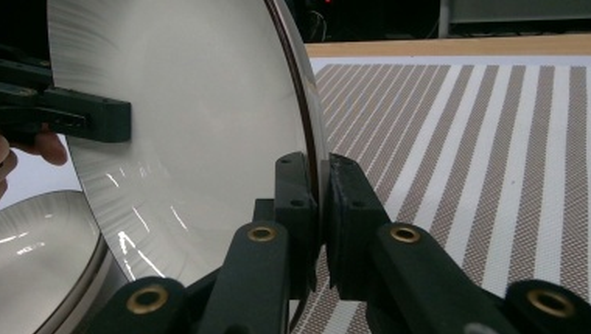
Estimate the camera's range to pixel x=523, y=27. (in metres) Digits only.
1.367
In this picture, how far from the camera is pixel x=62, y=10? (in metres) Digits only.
0.162
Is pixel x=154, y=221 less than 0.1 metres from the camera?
no
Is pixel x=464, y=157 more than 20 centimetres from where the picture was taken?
yes
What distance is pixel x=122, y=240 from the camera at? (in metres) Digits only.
0.183
